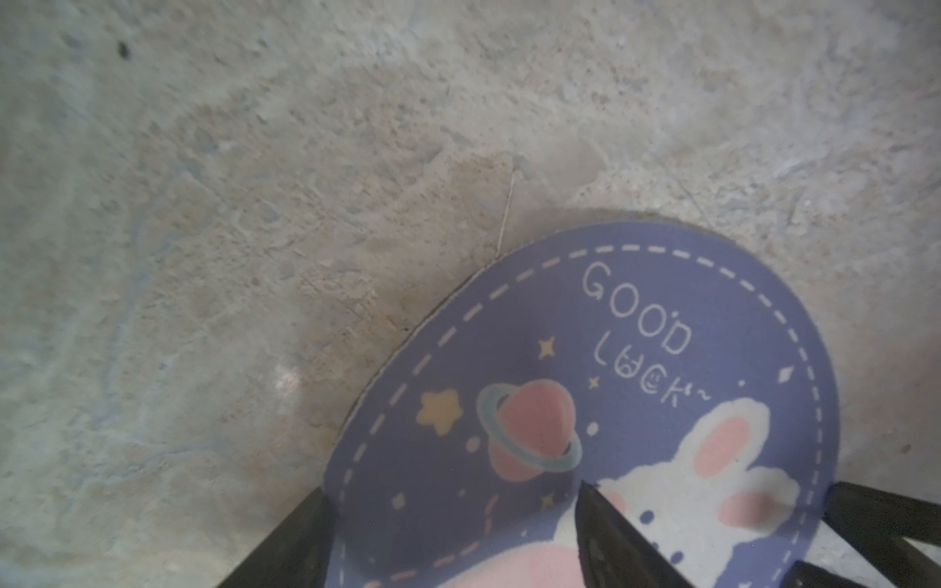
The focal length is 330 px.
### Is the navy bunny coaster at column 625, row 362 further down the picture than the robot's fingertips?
No.

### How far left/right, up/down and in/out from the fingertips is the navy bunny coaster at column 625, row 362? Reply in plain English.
It's 4.4 cm to the right, 3.4 cm up and 1.0 cm forward.

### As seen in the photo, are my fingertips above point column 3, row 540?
Yes.

